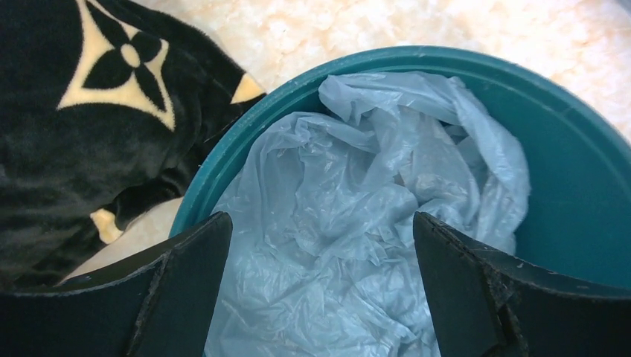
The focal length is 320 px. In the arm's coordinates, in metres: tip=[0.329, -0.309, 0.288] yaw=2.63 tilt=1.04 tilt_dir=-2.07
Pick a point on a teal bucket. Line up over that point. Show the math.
Teal bucket: at (572, 234)
Going straight down, the gripper lands at: (322, 223)
Gap right in the image ~ 0.149 m
Gap up in the image ~ -0.006 m
Image right, in the arm's axes = (cos(yaw), sin(yaw)) = (cos(2.63), sin(2.63)) = (-0.872, 0.490)
Image up, in the arm's axes = (-sin(yaw), cos(yaw)) = (-0.490, -0.872)
Move = gap right * image right + gap up * image up = 0.149 * (-0.872, 0.490) + (-0.006) * (-0.490, -0.872) = (-0.127, 0.078) m
New position = tip + move = (0.329, -0.309) + (-0.127, 0.078) = (0.202, -0.231) m
Length of the move = sqrt((-0.127)**2 + 0.078**2) = 0.149 m
Already lined up (within 0.02 m)? 0.149 >= 0.02, so no
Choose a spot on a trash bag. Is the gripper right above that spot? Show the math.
Trash bag: at (408, 152)
Going straight down, the gripper lands at: (322, 223)
Gap right in the image ~ 0.050 m
Gap up in the image ~ 0.040 m
Image right, in the arm's axes = (cos(yaw), sin(yaw)) = (cos(2.63), sin(2.63)) = (-0.872, 0.490)
Image up, in the arm's axes = (-sin(yaw), cos(yaw)) = (-0.490, -0.872)
Move = gap right * image right + gap up * image up = 0.050 * (-0.872, 0.490) + 0.040 * (-0.490, -0.872) = (-0.063, -0.010) m
New position = tip + move = (0.329, -0.309) + (-0.063, -0.010) = (0.266, -0.319) m
Length of the move = sqrt((-0.063)**2 + (-0.010)**2) = 0.064 m
Lined up (within 0.02 m)? 0.064 >= 0.02, so no
